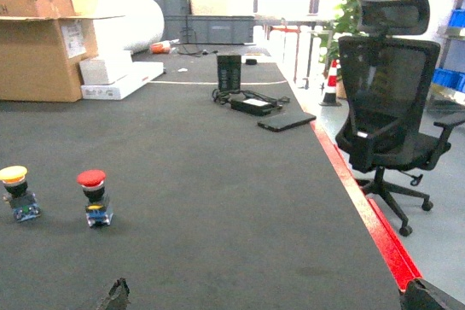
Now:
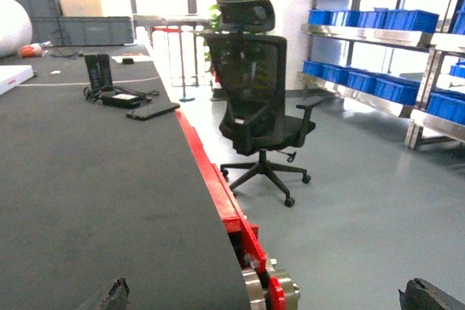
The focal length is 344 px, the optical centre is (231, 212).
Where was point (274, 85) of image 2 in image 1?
[412, 98]
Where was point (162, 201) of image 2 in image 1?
[315, 247]
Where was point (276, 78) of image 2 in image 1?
[416, 90]
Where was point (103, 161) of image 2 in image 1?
[238, 179]
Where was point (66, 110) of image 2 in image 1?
[195, 112]
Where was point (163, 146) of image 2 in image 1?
[303, 167]
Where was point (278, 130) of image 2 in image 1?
[407, 148]
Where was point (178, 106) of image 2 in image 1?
[314, 117]
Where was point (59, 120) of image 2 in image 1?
[189, 123]
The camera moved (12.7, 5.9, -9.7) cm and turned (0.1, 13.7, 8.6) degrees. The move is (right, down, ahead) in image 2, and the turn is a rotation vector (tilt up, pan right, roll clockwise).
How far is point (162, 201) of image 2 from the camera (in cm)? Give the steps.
In image 1: (315, 247)
Lens distortion: small
Corrected for the turn = (315, 247) rotated by (-0.1, -13.7, -8.6) degrees = (236, 240)
Disparity in x = 236 - 162 = 74 px
Pixels from centre = 236 - 231 = 5 px
Depth = (focal length * move right - pixels from centre * move ahead) / disparity = (344 * 12.7 - 5 * (-9.7)) / 74 = (4368.8 - (-48.5)) / 74 = 4417.3 / 74 = 59.7 cm
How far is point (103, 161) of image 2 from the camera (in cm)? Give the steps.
In image 1: (238, 179)
Lens distortion: small
Corrected for the turn = (238, 179) rotated by (-0.1, -13.7, -8.6) degrees = (150, 184)
Disparity in x = 150 - 103 = 47 px
Pixels from centre = 150 - 231 = -81 px
Depth = (focal length * move right - pixels from centre * move ahead) / disparity = (344 * 12.7 - (-81) * (-9.7)) / 47 = (4368.8 - 785.7) / 47 = 3583.1 / 47 = 76.2 cm
